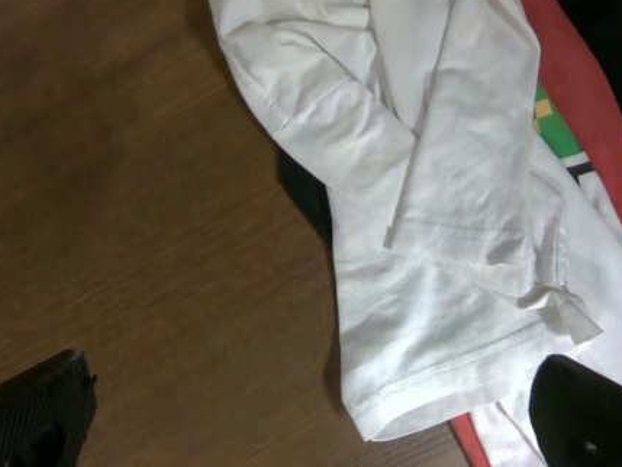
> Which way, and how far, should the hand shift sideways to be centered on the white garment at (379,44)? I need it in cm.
right by 3.7cm
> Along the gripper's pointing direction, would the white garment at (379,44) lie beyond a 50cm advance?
no
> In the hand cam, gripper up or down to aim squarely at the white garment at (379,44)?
up
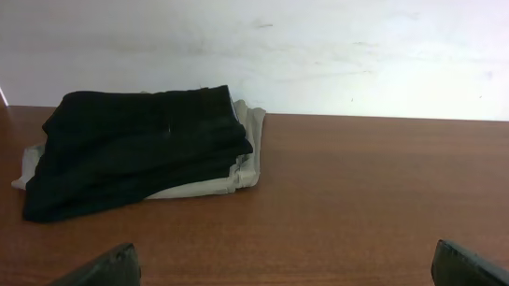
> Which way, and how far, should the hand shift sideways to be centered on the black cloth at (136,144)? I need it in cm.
left by 19.7cm
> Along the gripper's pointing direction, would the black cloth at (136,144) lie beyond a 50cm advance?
no
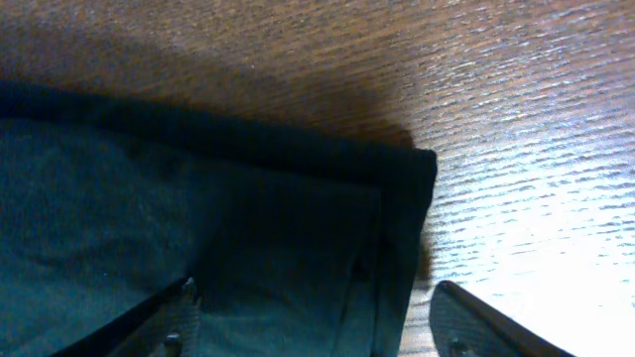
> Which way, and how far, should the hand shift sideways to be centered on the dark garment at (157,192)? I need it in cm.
left by 4.9cm
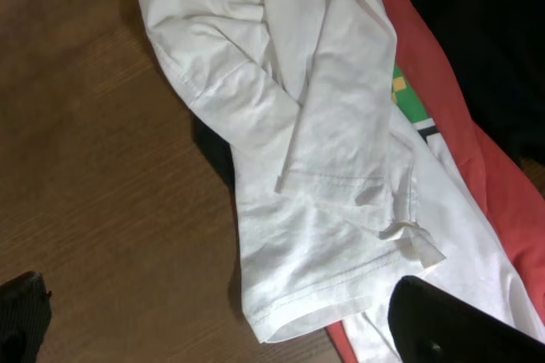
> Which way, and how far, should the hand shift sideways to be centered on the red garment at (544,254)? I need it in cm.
right by 23.6cm
